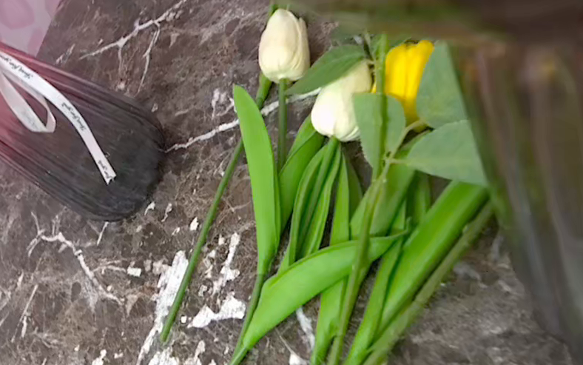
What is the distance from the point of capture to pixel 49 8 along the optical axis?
77.1 cm

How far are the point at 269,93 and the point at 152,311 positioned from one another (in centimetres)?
17.4

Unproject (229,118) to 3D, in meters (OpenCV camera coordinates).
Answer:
(-0.050, -0.048, 0.390)

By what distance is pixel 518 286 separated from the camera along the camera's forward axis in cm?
22.8

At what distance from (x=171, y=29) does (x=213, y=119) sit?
0.15m

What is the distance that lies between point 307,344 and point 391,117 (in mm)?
123

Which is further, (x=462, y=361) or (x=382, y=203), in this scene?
(x=382, y=203)

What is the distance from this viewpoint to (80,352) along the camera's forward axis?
390 millimetres

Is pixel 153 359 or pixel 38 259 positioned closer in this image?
pixel 153 359

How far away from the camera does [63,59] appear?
64.6 cm

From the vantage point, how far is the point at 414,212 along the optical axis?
25.9 centimetres

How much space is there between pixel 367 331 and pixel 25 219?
0.45m

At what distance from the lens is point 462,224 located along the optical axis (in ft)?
0.77

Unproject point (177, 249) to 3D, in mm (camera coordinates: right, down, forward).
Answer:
(-87, 47, 367)

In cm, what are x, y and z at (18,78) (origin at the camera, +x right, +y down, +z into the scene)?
(-18.7, -6.7, 32.2)

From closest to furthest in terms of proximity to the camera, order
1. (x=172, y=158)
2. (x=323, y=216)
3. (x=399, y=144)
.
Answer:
(x=399, y=144), (x=323, y=216), (x=172, y=158)

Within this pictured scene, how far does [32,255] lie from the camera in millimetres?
499

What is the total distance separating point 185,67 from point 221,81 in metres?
0.06

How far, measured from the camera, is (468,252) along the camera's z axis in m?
0.25

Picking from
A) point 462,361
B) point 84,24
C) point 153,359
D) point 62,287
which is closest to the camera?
point 462,361

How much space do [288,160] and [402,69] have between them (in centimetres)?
8.9

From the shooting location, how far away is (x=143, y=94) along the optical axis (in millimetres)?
487

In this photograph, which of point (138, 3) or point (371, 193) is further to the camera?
point (138, 3)
